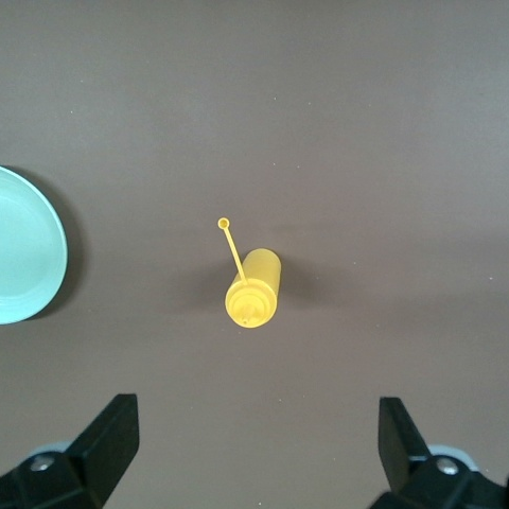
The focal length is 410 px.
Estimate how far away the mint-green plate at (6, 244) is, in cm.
51.2
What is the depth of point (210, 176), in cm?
48.8
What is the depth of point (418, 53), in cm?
45.6
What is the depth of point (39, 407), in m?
0.560
